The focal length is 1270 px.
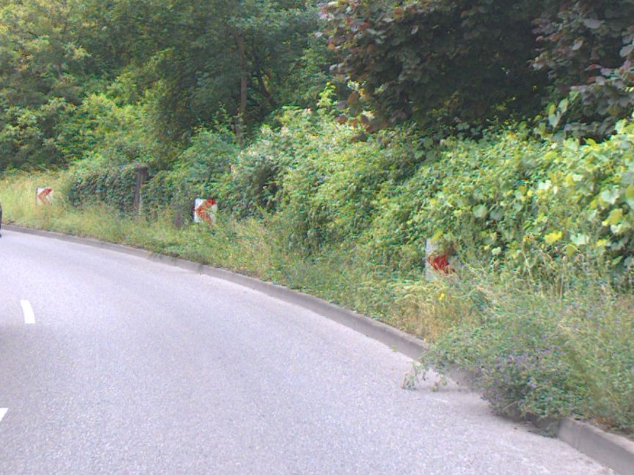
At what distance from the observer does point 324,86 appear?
27553 millimetres

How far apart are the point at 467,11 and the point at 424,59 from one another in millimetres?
1234

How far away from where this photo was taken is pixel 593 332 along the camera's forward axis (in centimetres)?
780

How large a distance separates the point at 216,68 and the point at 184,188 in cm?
316

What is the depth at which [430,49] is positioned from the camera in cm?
1579

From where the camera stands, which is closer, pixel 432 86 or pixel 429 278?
pixel 429 278

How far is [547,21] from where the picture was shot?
13442 millimetres

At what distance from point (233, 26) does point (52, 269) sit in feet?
24.4

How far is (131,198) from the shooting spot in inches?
1350

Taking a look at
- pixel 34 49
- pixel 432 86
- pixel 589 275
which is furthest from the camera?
pixel 34 49

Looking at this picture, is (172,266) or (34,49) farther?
(34,49)

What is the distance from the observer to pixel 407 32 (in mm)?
15927

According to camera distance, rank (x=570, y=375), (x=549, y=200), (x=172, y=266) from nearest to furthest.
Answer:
(x=570, y=375) < (x=549, y=200) < (x=172, y=266)

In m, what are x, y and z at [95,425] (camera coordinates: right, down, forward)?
(-1.52, 1.24, 8.78)

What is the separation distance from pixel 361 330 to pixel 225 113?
17.0 m

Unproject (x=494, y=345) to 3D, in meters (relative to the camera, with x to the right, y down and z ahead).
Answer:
(1.30, 0.75, 9.26)

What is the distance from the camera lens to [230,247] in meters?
23.8

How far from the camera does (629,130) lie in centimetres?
1125

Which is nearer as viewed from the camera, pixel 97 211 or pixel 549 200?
pixel 549 200

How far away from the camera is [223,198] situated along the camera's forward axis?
27.6 meters

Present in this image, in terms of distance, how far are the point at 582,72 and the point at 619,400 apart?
652 cm

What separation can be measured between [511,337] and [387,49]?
7278 mm

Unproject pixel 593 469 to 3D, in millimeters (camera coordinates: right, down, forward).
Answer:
(1622, 1292, 7459)
